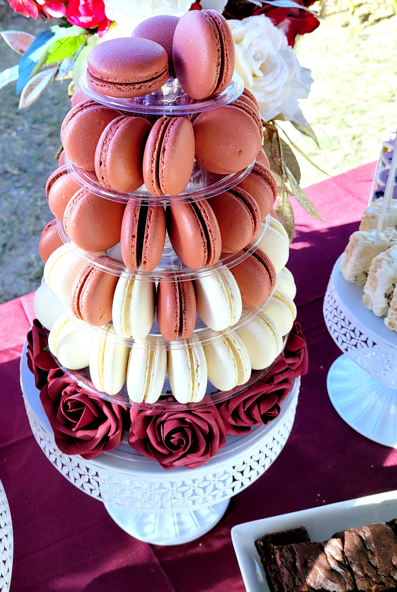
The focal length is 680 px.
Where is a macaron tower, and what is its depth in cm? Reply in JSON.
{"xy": [164, 223], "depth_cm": 38.6}
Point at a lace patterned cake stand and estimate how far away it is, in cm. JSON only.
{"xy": [158, 486], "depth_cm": 45.3}
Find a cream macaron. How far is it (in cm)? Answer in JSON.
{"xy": [108, 361], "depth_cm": 43.5}
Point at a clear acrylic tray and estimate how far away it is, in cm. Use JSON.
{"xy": [165, 261], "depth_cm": 43.3}
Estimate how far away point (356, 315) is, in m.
0.58
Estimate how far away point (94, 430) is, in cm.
45.0
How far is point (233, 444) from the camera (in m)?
0.47
